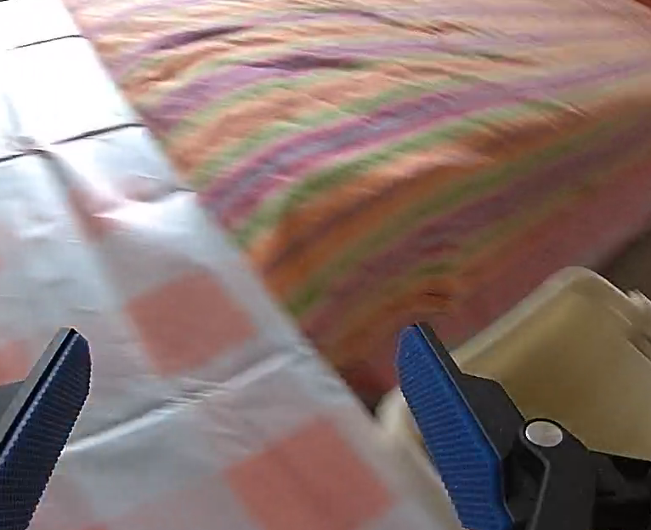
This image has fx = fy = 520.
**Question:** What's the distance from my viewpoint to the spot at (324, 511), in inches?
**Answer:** From the viewpoint of this photo, the spot at (324, 511) is 8.2 inches away.

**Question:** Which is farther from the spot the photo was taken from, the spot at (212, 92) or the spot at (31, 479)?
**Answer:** Out of the spot at (212, 92) and the spot at (31, 479), the one further from the camera is the spot at (212, 92).

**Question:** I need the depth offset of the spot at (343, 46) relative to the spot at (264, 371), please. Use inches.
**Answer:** How much farther the spot at (343, 46) is than the spot at (264, 371) from the camera: 12.6 inches.

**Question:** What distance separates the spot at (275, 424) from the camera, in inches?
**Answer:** The depth at the spot at (275, 424) is 9.3 inches.

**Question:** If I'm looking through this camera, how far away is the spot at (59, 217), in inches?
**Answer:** In camera coordinates, the spot at (59, 217) has a depth of 12.2 inches.

